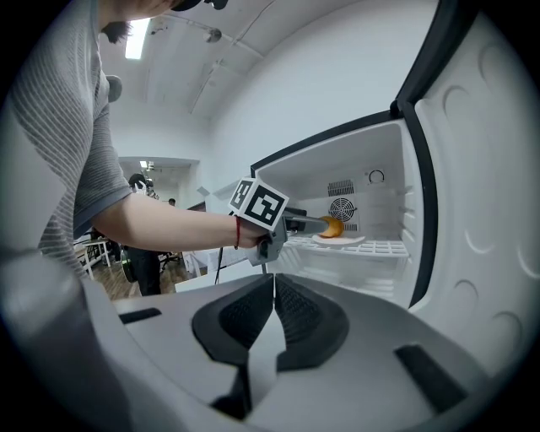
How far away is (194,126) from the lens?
2.062 meters

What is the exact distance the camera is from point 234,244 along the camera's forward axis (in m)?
0.219

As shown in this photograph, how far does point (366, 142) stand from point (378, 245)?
23.1 centimetres

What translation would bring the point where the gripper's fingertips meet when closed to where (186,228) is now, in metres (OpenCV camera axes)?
(-0.124, -0.027, 0.067)

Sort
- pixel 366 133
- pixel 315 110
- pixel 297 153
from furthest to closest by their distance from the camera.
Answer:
pixel 315 110, pixel 297 153, pixel 366 133

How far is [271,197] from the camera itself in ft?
0.645

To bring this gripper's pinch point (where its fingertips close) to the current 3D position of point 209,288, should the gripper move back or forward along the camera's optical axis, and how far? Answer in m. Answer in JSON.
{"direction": "back", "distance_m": 0.038}

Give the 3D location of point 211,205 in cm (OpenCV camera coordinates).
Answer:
(-110.0, -10.9, 215.4)

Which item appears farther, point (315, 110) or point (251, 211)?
point (315, 110)

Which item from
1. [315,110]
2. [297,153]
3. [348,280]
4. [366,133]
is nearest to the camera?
[366,133]

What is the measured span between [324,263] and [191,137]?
291.0 cm

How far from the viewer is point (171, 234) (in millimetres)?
161

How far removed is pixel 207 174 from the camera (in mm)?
2245

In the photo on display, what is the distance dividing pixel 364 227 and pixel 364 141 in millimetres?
274

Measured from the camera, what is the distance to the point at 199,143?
7.062 feet

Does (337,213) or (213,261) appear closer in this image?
(337,213)

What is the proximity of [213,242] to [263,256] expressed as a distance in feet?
0.324

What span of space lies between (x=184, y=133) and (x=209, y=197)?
54.12 inches

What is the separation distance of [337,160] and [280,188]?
0.226 metres

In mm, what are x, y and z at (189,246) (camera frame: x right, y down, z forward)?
(-134, 57, 181)

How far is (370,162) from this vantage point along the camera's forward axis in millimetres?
305

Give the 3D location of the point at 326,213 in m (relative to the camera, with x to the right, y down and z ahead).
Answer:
(0.201, 0.006, 0.452)

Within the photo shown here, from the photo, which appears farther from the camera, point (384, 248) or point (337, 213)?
point (337, 213)

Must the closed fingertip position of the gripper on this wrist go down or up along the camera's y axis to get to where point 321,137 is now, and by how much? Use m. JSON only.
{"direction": "up", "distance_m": 0.204}

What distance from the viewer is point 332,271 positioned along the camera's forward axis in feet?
1.435

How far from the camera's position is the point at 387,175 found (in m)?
0.297

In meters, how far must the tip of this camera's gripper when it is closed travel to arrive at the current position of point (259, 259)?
0.140
